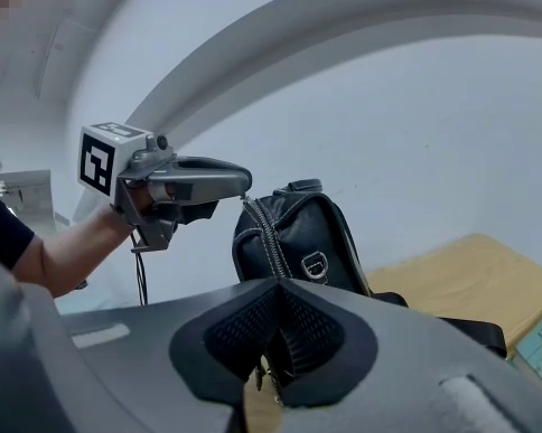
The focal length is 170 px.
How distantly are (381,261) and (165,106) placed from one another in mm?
892

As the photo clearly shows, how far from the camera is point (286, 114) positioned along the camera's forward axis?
423 millimetres

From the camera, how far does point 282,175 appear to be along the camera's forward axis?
47.2 cm

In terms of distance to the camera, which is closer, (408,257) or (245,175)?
(245,175)

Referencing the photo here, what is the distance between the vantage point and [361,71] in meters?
0.317

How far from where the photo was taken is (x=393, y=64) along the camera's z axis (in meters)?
0.277

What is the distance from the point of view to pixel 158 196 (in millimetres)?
160

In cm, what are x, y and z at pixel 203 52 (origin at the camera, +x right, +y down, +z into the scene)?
(-19.4, -44.3, 32.4)

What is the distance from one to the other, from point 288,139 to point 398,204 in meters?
0.347

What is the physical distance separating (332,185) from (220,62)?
0.501 metres

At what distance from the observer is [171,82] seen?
394 millimetres

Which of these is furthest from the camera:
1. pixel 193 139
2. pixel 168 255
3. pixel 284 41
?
pixel 168 255

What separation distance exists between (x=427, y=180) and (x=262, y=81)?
21.52 inches

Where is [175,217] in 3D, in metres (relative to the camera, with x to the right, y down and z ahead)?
(-0.117, 0.003, 0.194)

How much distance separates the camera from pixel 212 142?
534 mm

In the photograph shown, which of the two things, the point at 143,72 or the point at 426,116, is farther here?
the point at 143,72

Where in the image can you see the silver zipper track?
(272, 241)

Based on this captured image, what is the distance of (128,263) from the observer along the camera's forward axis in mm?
995
